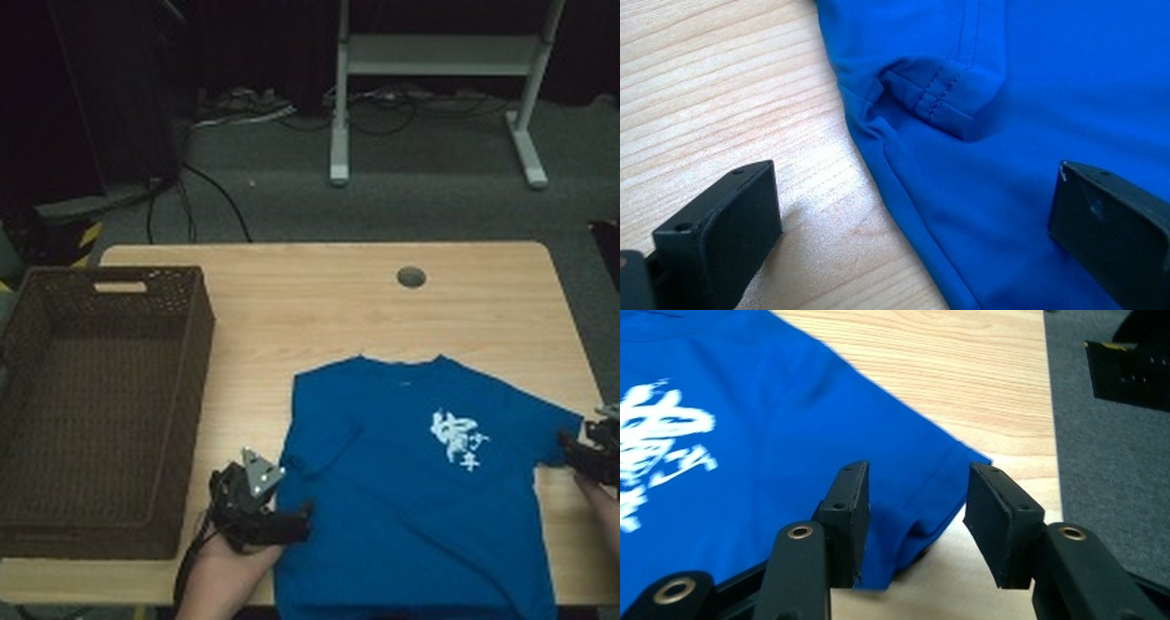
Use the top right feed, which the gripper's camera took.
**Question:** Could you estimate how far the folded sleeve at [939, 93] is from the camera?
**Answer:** Looks like 4.3 in.

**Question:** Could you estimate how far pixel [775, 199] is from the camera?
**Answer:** Looks like 3.4 in.

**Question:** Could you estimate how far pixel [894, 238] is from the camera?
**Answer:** Looks like 3.9 in.

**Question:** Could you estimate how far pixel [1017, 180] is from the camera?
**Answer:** Looks like 4.3 in.

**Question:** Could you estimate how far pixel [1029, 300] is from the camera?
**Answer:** Looks like 3.5 in.

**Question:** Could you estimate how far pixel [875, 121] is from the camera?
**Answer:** Looks like 4.3 in.

